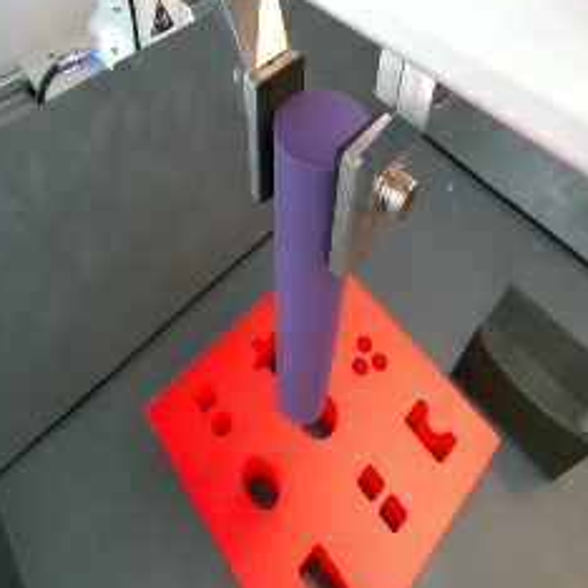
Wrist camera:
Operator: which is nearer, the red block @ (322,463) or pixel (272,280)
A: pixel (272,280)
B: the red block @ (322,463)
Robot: B
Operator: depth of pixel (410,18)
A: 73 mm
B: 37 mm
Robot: A
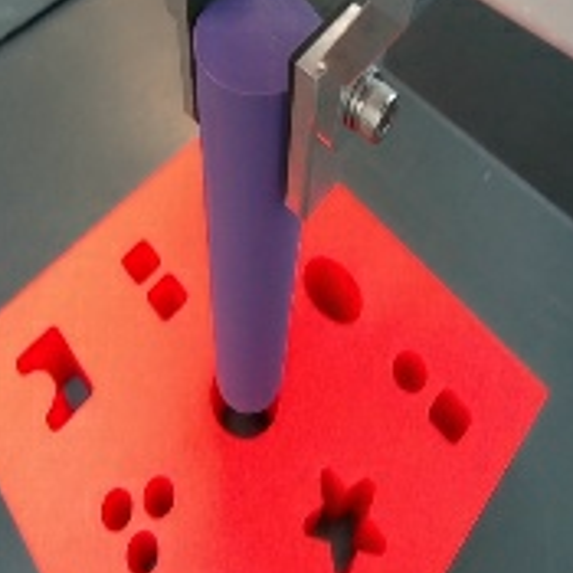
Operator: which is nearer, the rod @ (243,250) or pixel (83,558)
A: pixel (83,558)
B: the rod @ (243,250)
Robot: B
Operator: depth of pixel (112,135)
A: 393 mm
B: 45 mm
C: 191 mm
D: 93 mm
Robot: A
